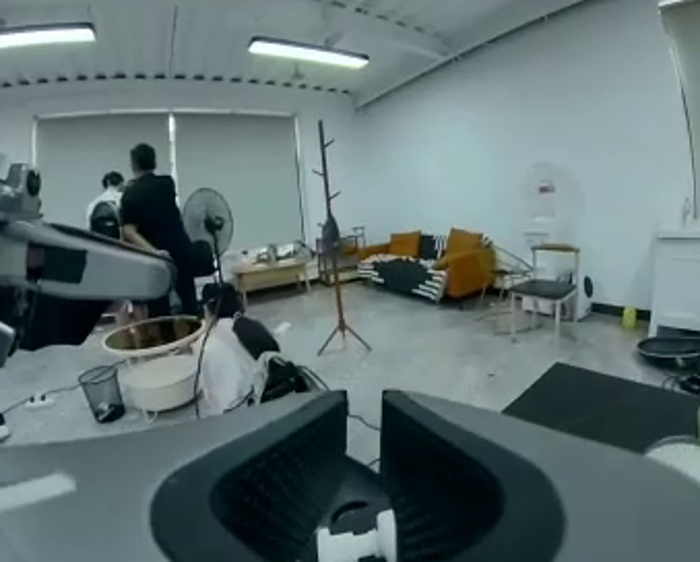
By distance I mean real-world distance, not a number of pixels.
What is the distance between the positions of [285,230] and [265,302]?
1.144m

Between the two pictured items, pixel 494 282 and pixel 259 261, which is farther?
pixel 259 261

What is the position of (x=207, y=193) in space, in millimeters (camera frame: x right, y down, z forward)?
(-1459, -864, 2969)

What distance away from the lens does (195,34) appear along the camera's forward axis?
2.192 metres

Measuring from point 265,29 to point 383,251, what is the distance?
2.884m

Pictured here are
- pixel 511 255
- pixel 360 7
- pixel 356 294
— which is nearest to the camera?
pixel 360 7

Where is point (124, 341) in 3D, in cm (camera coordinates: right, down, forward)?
(-128.8, 37.9, 161.1)

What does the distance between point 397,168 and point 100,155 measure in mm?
3744

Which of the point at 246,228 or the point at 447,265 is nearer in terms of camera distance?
the point at 447,265

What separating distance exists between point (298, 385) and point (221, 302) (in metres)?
0.513

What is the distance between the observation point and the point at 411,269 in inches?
125.88

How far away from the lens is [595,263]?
2.132m

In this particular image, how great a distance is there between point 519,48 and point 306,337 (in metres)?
3.249

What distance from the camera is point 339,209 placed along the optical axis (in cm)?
441.6

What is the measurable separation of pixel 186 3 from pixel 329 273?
133.04 inches

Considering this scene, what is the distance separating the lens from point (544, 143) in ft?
7.495

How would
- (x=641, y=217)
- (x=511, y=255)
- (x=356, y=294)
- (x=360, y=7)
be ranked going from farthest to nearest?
(x=356, y=294), (x=511, y=255), (x=360, y=7), (x=641, y=217)

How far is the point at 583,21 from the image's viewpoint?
1657 millimetres

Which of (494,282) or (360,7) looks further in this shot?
(494,282)

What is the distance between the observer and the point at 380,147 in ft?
13.297

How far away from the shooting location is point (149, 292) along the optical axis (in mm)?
171

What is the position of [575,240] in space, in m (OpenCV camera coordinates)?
(1.874, -0.292, 2.249)

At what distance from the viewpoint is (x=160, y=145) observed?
3331 mm
